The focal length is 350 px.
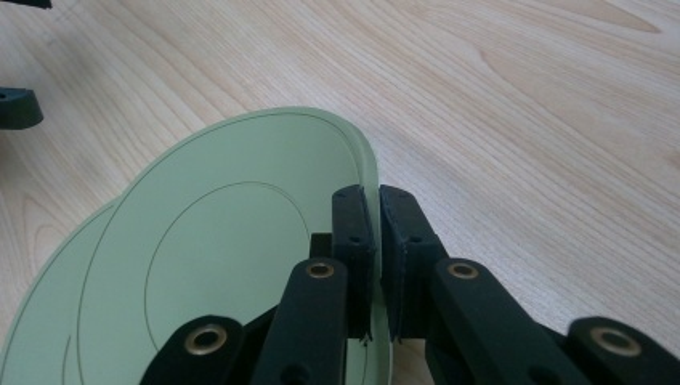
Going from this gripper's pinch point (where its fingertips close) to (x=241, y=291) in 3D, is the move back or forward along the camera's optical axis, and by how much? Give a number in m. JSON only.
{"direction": "forward", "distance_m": 0.029}

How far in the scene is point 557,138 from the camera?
15.1 centimetres

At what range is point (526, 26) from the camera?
17.4 cm

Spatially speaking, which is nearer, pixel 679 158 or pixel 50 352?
pixel 679 158

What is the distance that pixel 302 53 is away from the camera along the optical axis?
20.3cm

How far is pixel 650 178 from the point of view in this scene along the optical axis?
0.450 feet

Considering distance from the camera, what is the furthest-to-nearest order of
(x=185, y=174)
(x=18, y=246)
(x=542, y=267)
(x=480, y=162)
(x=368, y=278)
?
(x=18, y=246)
(x=185, y=174)
(x=480, y=162)
(x=542, y=267)
(x=368, y=278)

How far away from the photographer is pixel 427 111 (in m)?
0.17

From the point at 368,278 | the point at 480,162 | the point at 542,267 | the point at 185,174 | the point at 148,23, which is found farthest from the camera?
the point at 148,23

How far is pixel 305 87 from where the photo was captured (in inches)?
7.62

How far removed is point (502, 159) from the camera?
0.504ft

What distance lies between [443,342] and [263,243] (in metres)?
0.10

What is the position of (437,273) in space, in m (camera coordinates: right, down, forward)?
(0.020, 0.016, 0.070)

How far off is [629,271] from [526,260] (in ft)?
0.11

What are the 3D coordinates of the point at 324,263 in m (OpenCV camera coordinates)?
(-0.003, 0.015, 0.074)

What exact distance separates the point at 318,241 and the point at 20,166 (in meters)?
0.25

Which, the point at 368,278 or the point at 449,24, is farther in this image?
the point at 449,24

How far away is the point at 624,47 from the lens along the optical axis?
6.24 inches

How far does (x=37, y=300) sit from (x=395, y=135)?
7.81 inches

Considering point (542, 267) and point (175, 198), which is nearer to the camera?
point (542, 267)

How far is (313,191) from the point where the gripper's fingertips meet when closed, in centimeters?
4.6

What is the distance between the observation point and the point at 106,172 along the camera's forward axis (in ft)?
0.68

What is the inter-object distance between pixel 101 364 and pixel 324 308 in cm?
14.4

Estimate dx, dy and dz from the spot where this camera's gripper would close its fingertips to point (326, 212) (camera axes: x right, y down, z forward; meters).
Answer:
(-0.014, 0.002, 0.032)

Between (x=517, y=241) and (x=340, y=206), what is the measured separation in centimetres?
8.7

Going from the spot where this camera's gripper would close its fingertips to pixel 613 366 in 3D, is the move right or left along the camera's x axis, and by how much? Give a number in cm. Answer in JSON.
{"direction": "right", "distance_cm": 3.0}

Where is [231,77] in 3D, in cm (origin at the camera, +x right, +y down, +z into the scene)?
(-6.5, -6.9, 20.9)
